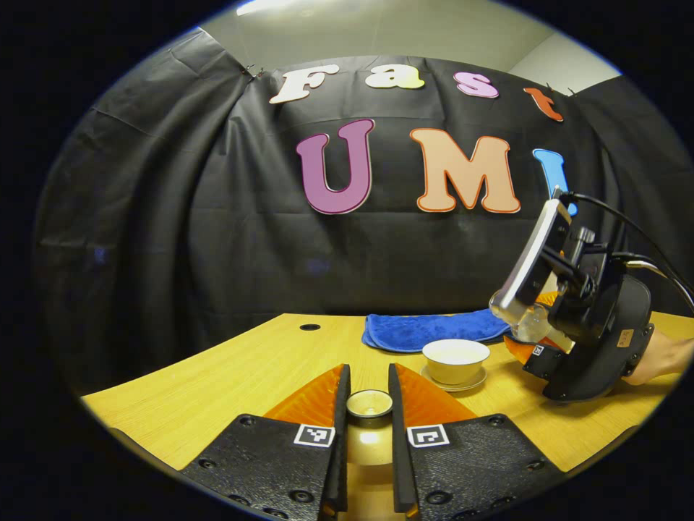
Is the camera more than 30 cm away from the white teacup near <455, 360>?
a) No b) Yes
a) No
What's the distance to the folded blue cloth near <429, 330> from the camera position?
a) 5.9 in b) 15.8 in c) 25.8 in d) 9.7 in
b) 15.8 in
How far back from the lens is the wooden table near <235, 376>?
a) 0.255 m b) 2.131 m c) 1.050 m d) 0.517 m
a) 0.255 m
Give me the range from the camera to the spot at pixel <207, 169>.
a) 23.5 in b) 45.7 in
a) 23.5 in
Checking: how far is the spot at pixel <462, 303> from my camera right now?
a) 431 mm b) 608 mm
b) 608 mm
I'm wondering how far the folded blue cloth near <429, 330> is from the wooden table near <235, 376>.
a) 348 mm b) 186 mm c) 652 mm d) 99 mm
a) 348 mm
